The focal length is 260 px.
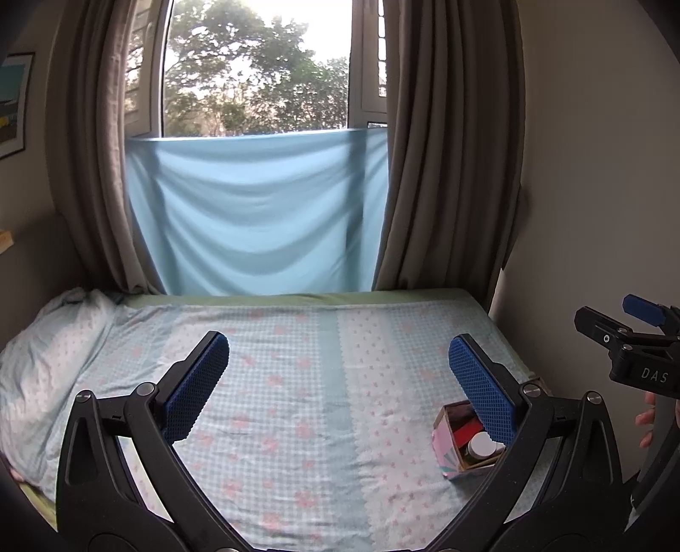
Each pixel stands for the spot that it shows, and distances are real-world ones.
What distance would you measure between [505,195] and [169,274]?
64.00 inches

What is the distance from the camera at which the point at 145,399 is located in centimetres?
5.7

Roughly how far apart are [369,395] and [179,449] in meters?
0.523

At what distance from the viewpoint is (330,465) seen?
0.451 m

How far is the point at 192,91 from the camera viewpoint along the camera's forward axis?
841 mm

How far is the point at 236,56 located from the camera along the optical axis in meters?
0.804

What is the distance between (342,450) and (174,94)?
4.777ft

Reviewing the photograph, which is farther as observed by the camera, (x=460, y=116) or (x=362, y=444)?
(x=460, y=116)

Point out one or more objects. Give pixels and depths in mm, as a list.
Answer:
- blue checked bedsheet (298,404): 600 mm

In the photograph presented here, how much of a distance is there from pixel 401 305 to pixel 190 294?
105.8cm

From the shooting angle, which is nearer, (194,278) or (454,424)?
(454,424)

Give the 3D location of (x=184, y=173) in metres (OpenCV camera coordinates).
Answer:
(-0.685, -0.384, 0.961)

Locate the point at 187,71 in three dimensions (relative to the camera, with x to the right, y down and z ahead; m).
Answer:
(-0.682, -0.844, 0.790)

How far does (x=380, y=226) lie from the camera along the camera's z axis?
1149mm

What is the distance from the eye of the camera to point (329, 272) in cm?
125.2

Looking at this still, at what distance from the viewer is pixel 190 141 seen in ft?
2.992

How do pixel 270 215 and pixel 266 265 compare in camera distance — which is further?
pixel 266 265

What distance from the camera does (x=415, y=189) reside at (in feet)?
2.943
